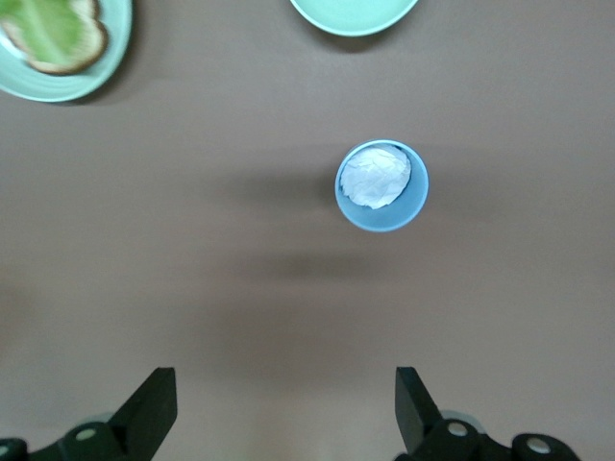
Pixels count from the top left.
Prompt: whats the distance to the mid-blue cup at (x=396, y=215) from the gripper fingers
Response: 230 mm away.

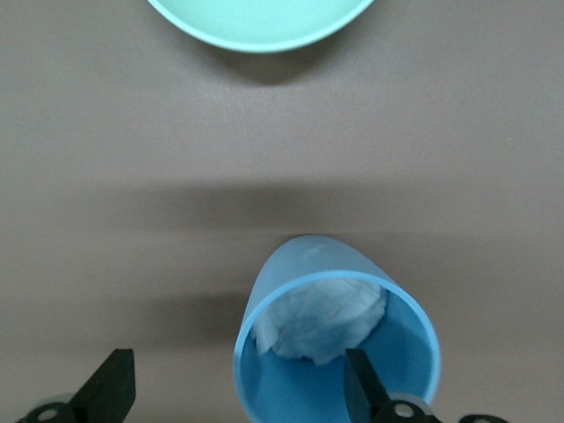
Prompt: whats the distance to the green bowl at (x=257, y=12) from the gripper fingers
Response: 181 mm away.

